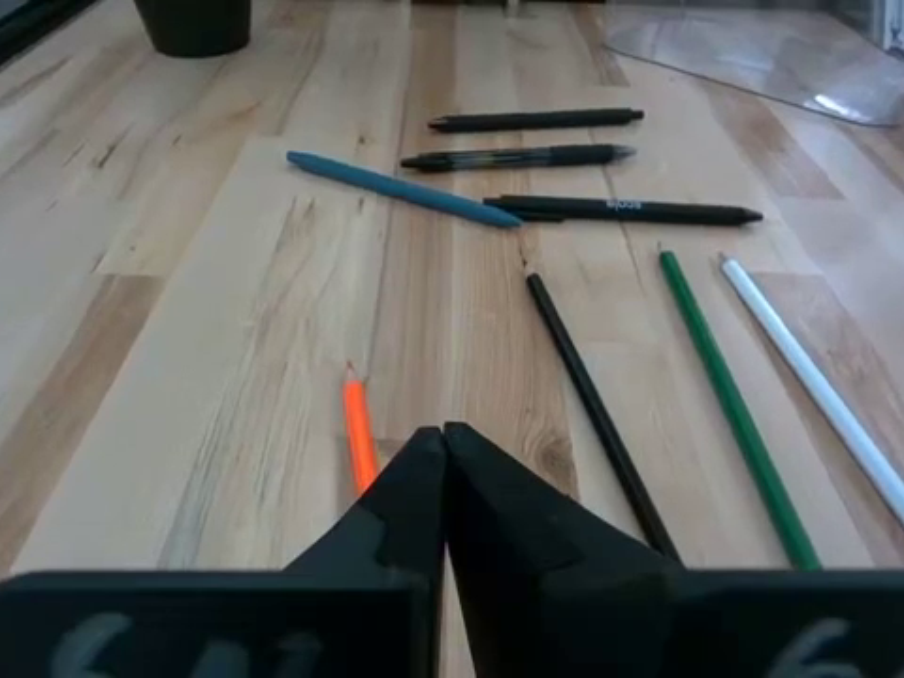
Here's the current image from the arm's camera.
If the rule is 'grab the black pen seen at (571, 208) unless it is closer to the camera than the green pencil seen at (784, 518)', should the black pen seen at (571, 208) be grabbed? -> Yes
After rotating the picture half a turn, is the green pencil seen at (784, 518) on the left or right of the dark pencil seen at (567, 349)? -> Left
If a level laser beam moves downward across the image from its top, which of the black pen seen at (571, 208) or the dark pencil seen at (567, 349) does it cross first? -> The black pen
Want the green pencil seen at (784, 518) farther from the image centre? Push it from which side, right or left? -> Left
